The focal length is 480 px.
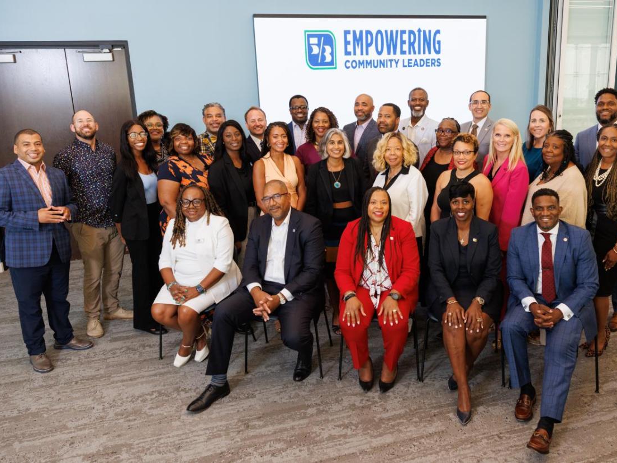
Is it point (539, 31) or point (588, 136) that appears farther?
point (539, 31)

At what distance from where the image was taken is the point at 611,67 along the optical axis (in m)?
6.47

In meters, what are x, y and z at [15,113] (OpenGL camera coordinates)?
(-3.27, 1.32, -5.35)

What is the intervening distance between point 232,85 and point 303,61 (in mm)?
894

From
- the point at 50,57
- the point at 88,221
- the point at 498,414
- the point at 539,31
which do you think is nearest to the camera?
the point at 498,414

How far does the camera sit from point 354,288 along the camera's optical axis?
9.93 ft

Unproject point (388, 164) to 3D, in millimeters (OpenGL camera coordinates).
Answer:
(583, 489, -3442)

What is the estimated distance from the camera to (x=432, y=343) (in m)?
3.52

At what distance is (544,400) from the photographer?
2399mm

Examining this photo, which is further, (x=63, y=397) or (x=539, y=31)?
(x=539, y=31)

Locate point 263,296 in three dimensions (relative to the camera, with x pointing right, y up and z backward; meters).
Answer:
(-0.28, -0.41, -2.99)

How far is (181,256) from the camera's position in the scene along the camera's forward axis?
3264mm

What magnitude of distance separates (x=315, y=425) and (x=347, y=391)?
1.27ft

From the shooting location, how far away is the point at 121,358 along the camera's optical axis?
351cm

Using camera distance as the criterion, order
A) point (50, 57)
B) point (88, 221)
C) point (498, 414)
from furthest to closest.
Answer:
point (50, 57), point (88, 221), point (498, 414)

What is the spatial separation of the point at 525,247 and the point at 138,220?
2655 mm

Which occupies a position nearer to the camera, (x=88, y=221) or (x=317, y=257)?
(x=317, y=257)

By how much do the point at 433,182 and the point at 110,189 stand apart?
2481 mm

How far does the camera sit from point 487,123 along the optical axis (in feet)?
13.8

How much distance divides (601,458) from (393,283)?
136 cm

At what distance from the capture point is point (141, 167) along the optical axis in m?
3.63

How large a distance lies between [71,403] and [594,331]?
3141 millimetres

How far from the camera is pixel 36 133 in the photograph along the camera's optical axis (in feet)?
10.4
